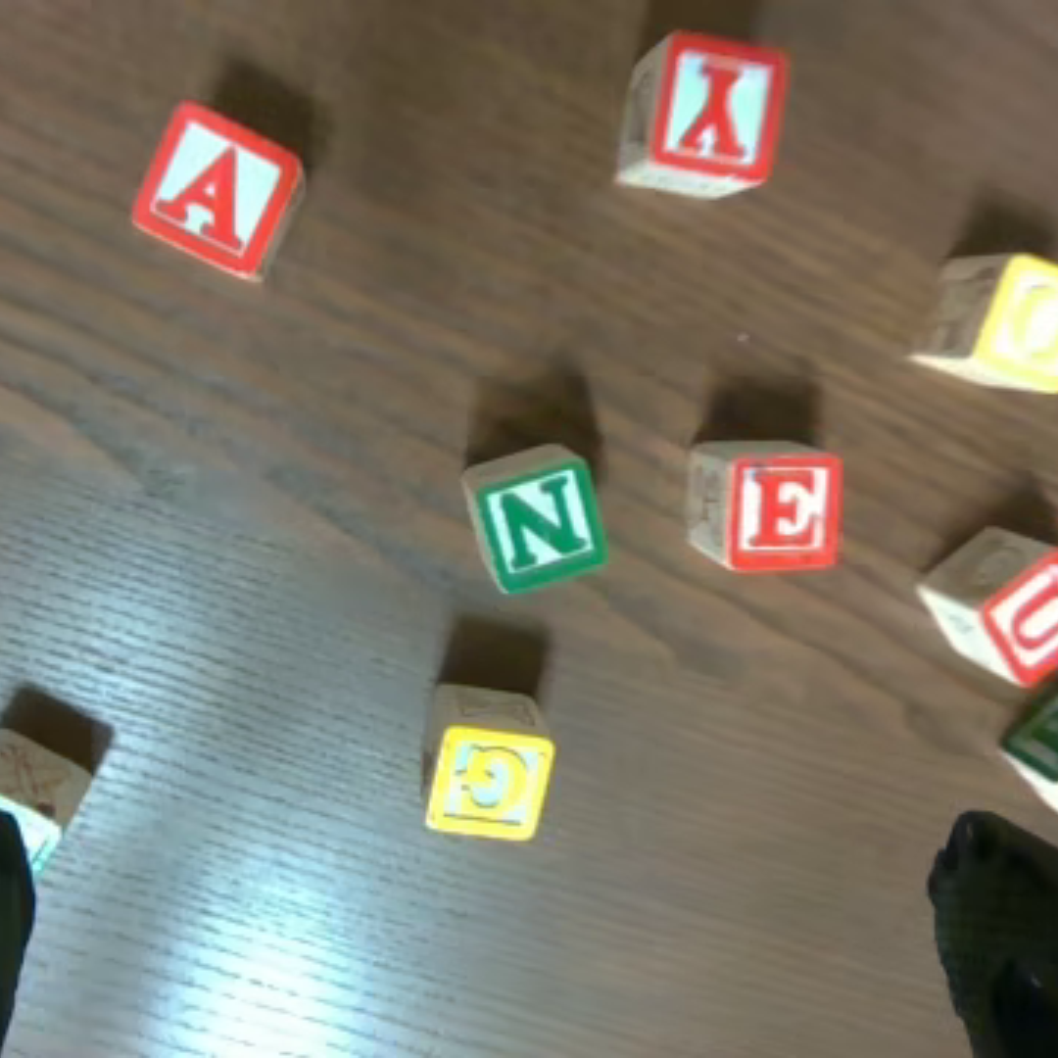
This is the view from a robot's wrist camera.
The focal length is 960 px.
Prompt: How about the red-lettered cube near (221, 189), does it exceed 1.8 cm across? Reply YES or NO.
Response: YES

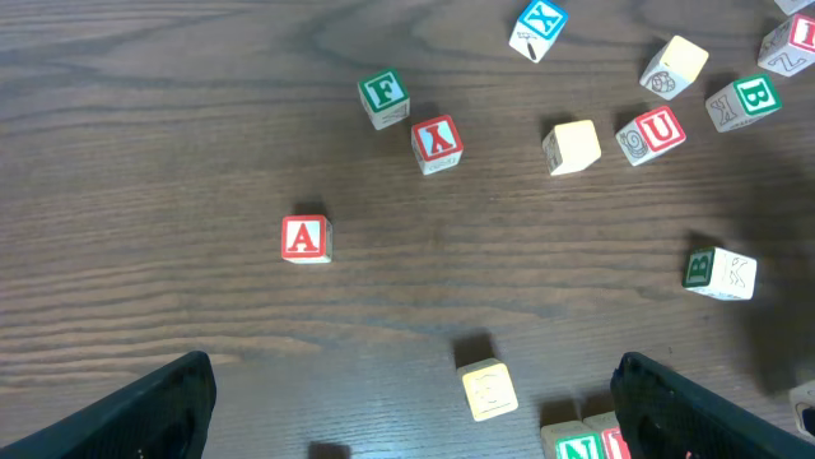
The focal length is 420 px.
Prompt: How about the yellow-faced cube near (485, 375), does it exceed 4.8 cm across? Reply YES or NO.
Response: NO

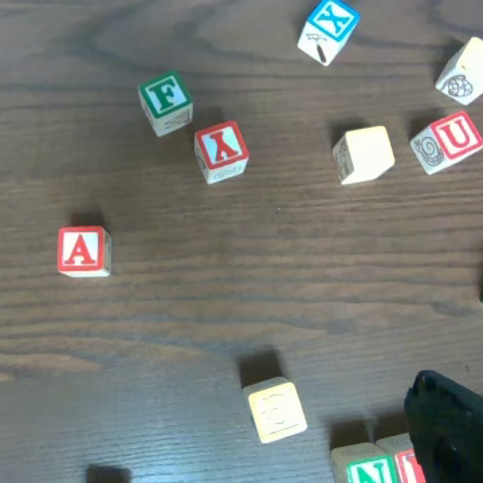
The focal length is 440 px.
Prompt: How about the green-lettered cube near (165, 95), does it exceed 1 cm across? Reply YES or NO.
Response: YES

